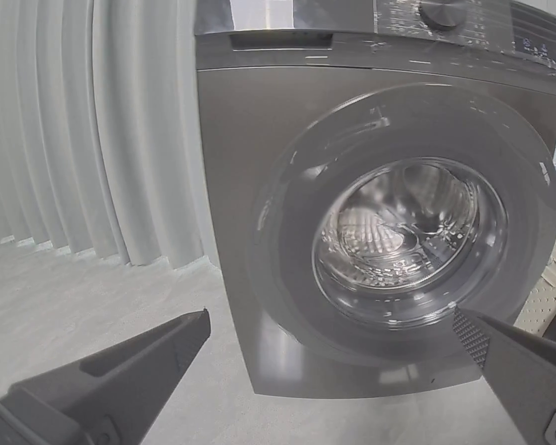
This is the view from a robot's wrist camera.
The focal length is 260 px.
Query: Which has more distance from the camera: the spot at <136, 79> or the spot at <283, 399>?
Result: spot at <136, 79>
Query: Which has more distance from the camera: the washer near <392, 99> or the spot at <287, 93>?
Result: spot at <287, 93>
Query: Which has more distance from the camera: the spot at <330, 238> or the spot at <121, 189>?
Result: spot at <121, 189>
Query: Distance from the washer near <392, 99> to the spot at <122, 285>, in m? Just the number.
Result: 1.189
Query: How far back from the lens is the spot at <132, 294>, in m? Just the number.
Result: 0.991
Query: So how far away from us is the spot at <122, 285> in this picture, in m? Just the number.
Result: 1.041
Query: For the log: distance between the spot at <283, 399> and the spot at <121, 189>, in m? Just the number.
Result: 0.923
